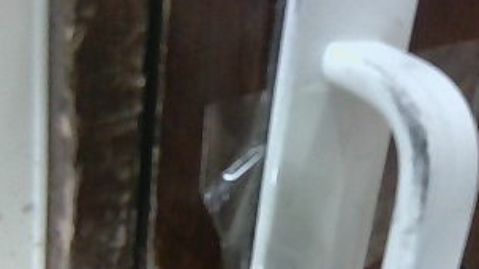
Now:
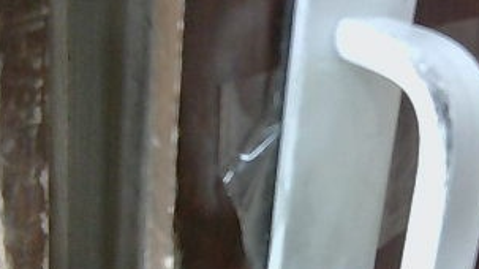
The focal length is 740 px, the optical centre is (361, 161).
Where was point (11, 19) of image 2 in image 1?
[95, 121]
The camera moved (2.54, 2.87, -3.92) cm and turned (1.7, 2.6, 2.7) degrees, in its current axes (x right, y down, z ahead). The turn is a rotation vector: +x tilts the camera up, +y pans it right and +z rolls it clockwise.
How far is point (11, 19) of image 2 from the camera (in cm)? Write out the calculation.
Same point in image 1: (95, 121)
Lens distortion: small
Without the rotation = (95, 121) rotated by (-1.7, -2.6, -2.7) degrees = (56, 156)
Shift in y = 156 - 19 = 137 px
Pixels from centre = 156 - 161 = -5 px
Depth = (focal length × move down - pixels from centre × move ahead) / shift = (740 × 2.87 - (-5) × (-3.92)) / 137 = (2123.8 - 19.6) / 137 = 2104.2 / 137 = 15.4 cm
